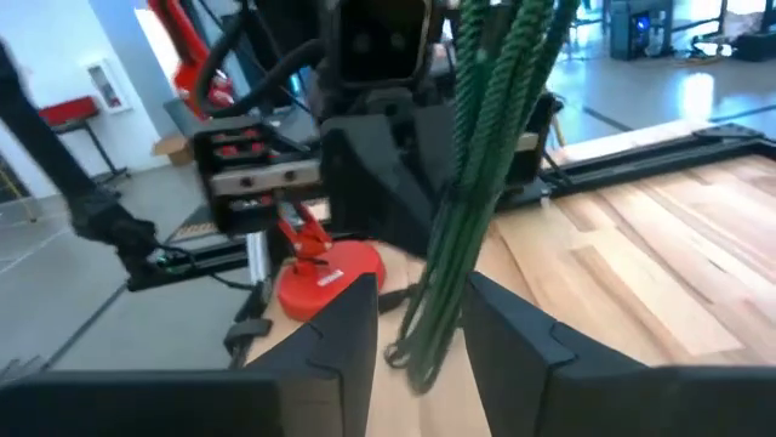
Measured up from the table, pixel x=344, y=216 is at 227 millimeters.
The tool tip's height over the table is 240 millimeters.
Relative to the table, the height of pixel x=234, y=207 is 240 millimeters.
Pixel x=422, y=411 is 0 millimeters above the table.
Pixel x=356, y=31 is 301 millimeters above the table.
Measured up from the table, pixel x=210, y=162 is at 267 millimeters.
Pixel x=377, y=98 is 270 millimeters above the table.
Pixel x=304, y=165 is 252 millimeters above the table.
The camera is 311 millimeters above the table.
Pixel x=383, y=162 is 252 millimeters above the table.
